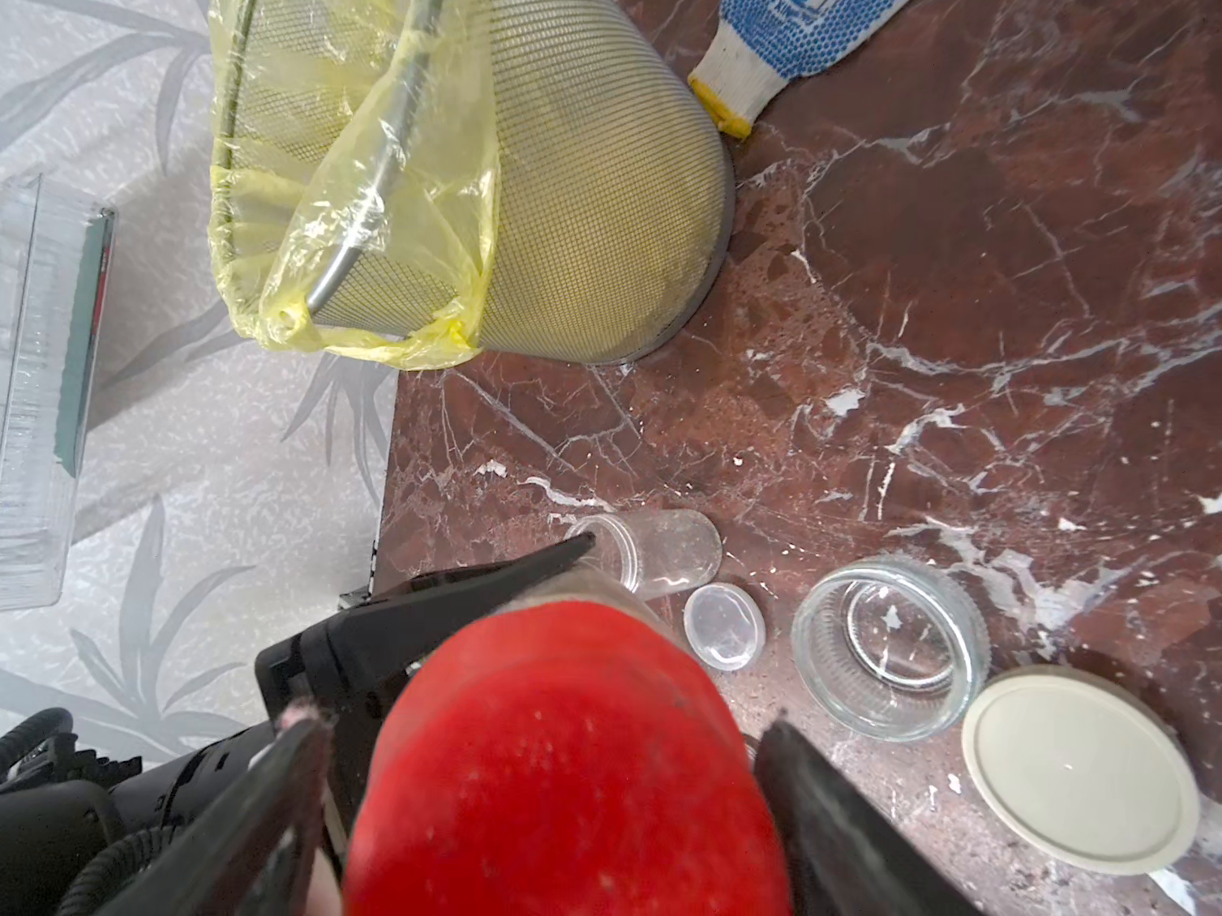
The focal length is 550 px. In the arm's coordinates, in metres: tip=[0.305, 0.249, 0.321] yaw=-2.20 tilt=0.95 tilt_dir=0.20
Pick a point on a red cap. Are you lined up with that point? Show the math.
Red cap: pixel (567, 768)
Going straight down, the gripper lands at: (539, 745)
Error right in the image ≈ 0.024 m
Error up in the image ≈ 0.008 m (measured parallel to the ground, though from here the point appears below the landing spot)
Image right, in the arm's axes = (cos(yaw), sin(yaw)) = (cos(-2.20), sin(-2.20)) = (-0.589, -0.808)
Image up, in the arm's axes = (-sin(yaw), cos(yaw)) = (0.808, -0.589)
Move = error right · image right + error up · image up = 0.024 · (-0.589, -0.808) + 0.008 · (0.808, -0.589) = (-0.008, -0.024) m
New position = tip + move = (0.305, 0.249) + (-0.008, -0.024) = (0.297, 0.225) m
Distance to move = √((-0.008)² + (-0.024)²) = 0.025 m
Lined up (within 0.02 m)? 0.025 ≥ 0.02, so no
